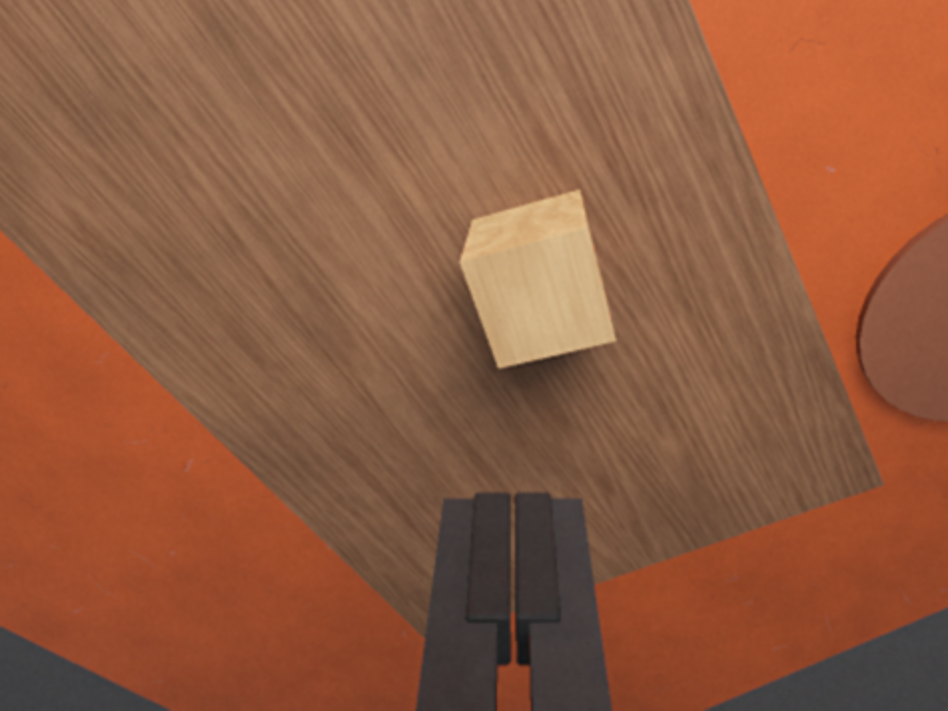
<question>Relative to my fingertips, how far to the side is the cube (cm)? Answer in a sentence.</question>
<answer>Relative to the jaws, the side-to-side position of the cube is 0.8 cm right.</answer>
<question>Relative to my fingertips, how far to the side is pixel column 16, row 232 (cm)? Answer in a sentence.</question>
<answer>Relative to the jaws, the side-to-side position of pixel column 16, row 232 is 19.6 cm left.</answer>
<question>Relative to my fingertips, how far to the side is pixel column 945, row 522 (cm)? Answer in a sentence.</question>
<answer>Relative to the jaws, the side-to-side position of pixel column 945, row 522 is 21.2 cm right.</answer>
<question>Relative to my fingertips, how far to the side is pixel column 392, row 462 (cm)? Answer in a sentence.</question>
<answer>Relative to the jaws, the side-to-side position of pixel column 392, row 462 is 5.7 cm left.</answer>
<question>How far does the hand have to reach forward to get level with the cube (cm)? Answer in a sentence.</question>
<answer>The approach-axis offset between the TCP and the cube is 9.0 cm.</answer>
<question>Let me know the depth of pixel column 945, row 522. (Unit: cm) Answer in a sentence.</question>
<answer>Pixel column 945, row 522 is at a depth of 28.6 cm.</answer>
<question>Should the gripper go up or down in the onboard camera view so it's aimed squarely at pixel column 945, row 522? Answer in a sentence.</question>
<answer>To point straight at pixel column 945, row 522, the robot's hand shifts in its camera picture down.</answer>
